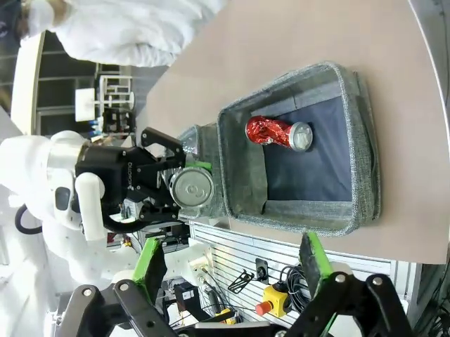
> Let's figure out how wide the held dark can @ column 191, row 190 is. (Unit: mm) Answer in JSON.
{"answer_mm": 60}
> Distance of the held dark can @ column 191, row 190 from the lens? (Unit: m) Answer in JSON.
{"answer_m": 0.337}
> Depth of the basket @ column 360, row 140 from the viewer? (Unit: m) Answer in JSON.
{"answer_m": 0.283}
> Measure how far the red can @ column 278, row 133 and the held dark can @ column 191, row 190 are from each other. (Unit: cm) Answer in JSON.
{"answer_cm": 17.9}
